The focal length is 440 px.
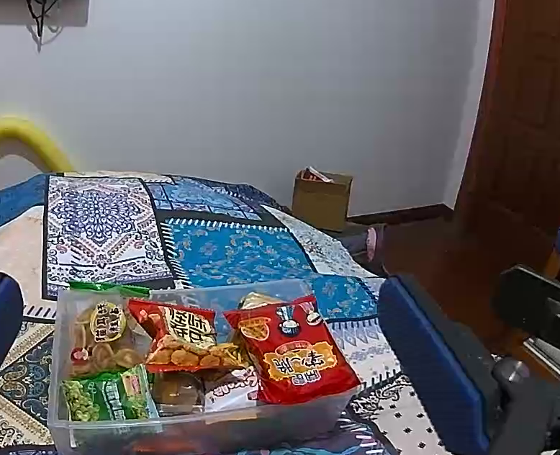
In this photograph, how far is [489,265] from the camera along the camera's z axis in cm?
201.1

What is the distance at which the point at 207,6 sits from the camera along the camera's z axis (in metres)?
1.34

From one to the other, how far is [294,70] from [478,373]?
1.64m

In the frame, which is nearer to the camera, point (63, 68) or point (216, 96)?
point (63, 68)

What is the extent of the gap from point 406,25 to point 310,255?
4.837 ft

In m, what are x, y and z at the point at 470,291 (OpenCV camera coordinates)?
(0.844, 0.303, 1.822)

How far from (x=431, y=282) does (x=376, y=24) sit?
1119 millimetres

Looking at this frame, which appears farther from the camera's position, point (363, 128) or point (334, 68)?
point (363, 128)

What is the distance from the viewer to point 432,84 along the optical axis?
78.00 inches

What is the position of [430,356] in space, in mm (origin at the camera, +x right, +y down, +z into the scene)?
(35, 30, 94)

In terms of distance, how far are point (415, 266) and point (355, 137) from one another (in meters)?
0.65

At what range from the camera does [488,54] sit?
6.457 feet

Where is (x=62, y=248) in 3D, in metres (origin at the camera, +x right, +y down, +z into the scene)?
(-0.291, 0.036, 0.550)

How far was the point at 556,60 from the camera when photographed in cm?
162.7

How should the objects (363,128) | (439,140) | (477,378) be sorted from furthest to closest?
(439,140) → (363,128) → (477,378)

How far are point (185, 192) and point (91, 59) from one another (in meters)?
0.79

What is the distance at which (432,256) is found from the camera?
6.735 ft

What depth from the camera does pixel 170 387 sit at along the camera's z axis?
0.34 meters

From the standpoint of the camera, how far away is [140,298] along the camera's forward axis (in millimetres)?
396

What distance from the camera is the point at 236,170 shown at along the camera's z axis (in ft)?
5.55

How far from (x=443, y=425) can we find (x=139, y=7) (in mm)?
1449

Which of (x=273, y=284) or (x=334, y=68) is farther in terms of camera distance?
(x=334, y=68)

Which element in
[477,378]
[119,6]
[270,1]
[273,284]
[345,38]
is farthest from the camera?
[345,38]
